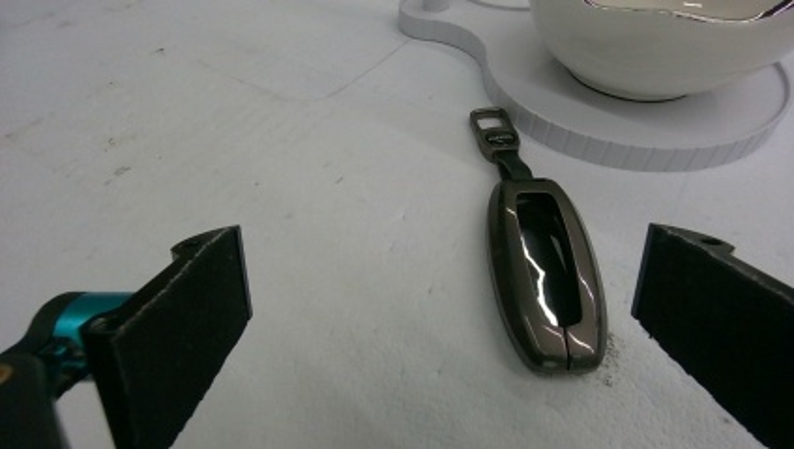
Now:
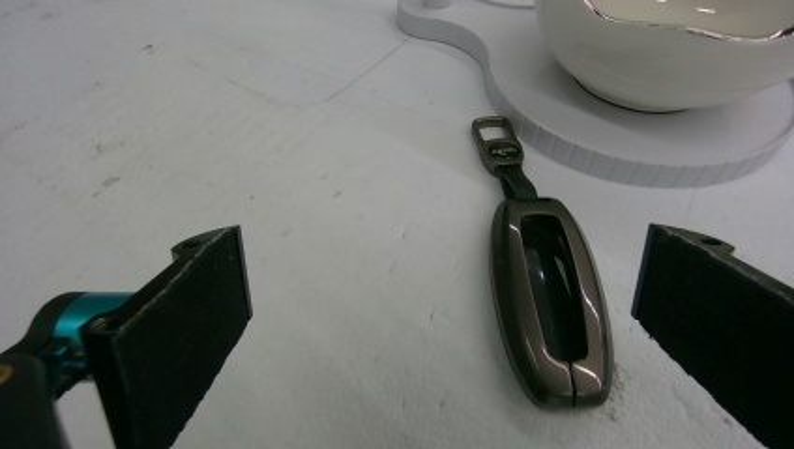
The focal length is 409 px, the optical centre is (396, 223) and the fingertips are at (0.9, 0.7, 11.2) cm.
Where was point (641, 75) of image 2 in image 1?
[631, 61]
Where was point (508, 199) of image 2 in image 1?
[504, 180]
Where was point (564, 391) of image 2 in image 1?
[559, 354]
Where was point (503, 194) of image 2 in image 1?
[499, 177]
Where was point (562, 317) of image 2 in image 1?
[557, 288]
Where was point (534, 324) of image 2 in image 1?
[530, 295]
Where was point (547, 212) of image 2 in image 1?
[543, 191]
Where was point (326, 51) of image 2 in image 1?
[330, 52]
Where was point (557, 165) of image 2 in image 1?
[552, 152]
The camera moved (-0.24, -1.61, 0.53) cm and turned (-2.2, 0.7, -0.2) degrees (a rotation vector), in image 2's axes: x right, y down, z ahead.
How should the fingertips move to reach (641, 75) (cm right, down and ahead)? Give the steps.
Match in image 1: (631, 61)
Lens distortion: small
Without the rotation = (631, 61) rotated by (2.2, -0.7, 0.2) degrees = (629, 45)
Parallax in y = 45 − 75 = -30 px
Pixels from centre = 45 − 223 = -178 px
Depth = (focal length × move down − pixels from centre × move ahead) ÷ parallax = (409 × (-1.61) − (-178) × 0.53) ÷ (-30) = (-658.49 − (-94.34)) ÷ (-30) = -564.15 ÷ (-30) = 18.8 cm
Right of the camera ≈ 11.4 cm
Down from the camera ≈ -6.9 cm
Offset = (right, down, depth) − fingertips = (11.4, -6.9, 18.8) − (0.9, 0.7, 11.2) = (10.5, -7.6, 7.6) cm
If I closed now, would that point be between the fingertips? no
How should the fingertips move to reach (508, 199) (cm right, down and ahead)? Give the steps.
Match in image 1: (504, 180)
Lens distortion: small
Without the rotation = (504, 180) rotated by (2.2, -0.7, 0.2) degrees = (499, 165)
Parallax in y = 165 − 199 = -34 px
Pixels from centre = 165 − 223 = -58 px
Depth = (focal length × move down − pixels from centre × move ahead) ÷ parallax = (409 × (-1.61) − (-58) × 0.53) ÷ (-34) = (-658.49 − (-30.74)) ÷ (-34) = -627.75 ÷ (-34) = 18.5 cm
Right of the camera = (x − centre x) × depth ÷ focal length = (508 − 396) × 18.5 ÷ 409 = 5.1 cm
Down from the camera = (y − centre y) × depth ÷ focal length = (199 − 223) × 18.5 ÷ 409 = -1.1 cm
Offset = (right, down, depth) − fingertips = (5.1, -1.1, 18.5) − (0.9, 0.7, 11.2) = (4.2, -1.8, 7.3) cm
If I closed now, would that point be between the fingertips? no
